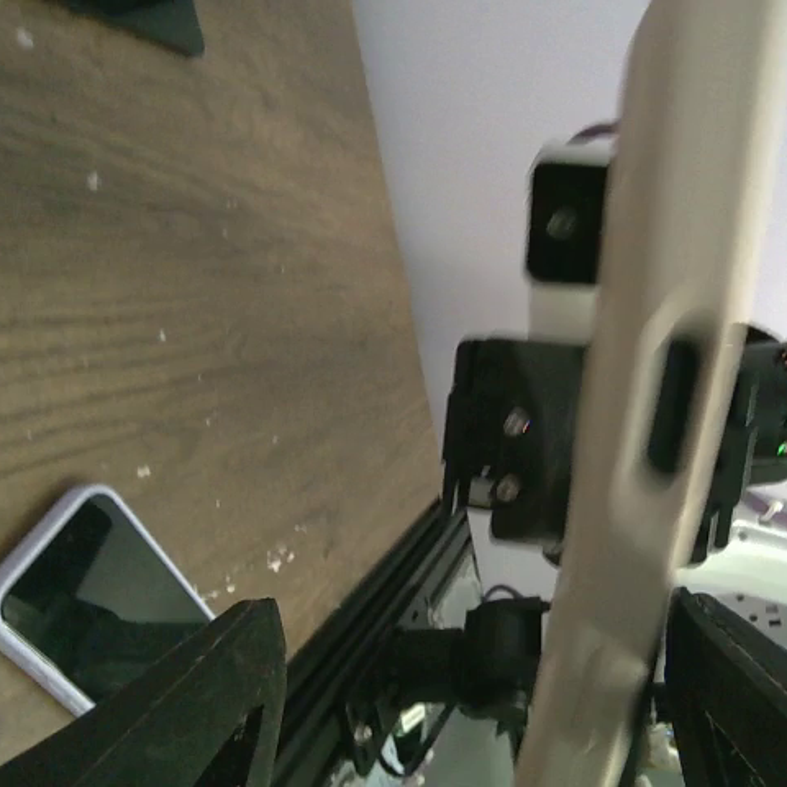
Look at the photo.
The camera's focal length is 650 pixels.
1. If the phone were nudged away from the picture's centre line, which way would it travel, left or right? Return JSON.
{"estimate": "left"}
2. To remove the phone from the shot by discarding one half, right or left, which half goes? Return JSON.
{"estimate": "left"}
